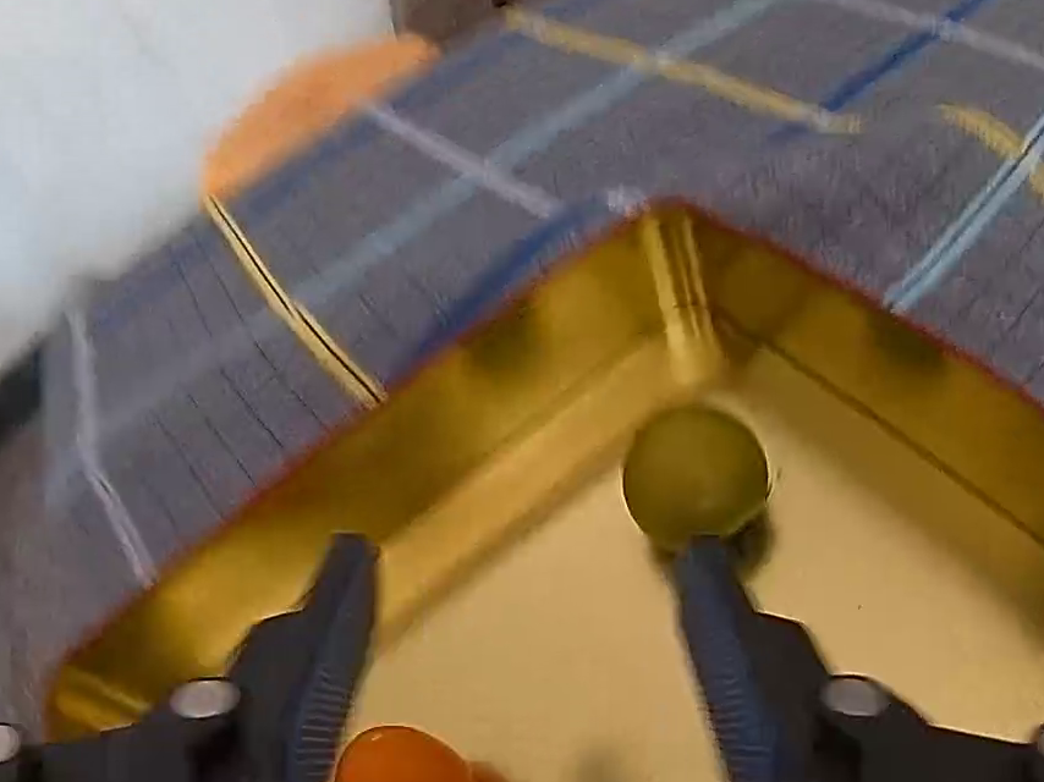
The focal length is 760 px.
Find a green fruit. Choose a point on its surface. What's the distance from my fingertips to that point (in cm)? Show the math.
Where the fingertips would meet: at (532, 568), depth ≈ 12.9 cm
Green fruit: at (697, 464), depth ≈ 17.2 cm
Forward = object depth - fingertip depth = 17.2 - 12.9 = 4.3 cm
Right of the fingertips ≈ 3.9 cm
Down from the fingertips ≈ -1.2 cm
Distance = √(forward² + right² + down²) = √(4.3² + 3.9² + (-1.2)²) = 5.9 cm
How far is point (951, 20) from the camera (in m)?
0.312
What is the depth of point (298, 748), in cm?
7.0
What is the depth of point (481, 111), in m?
0.378
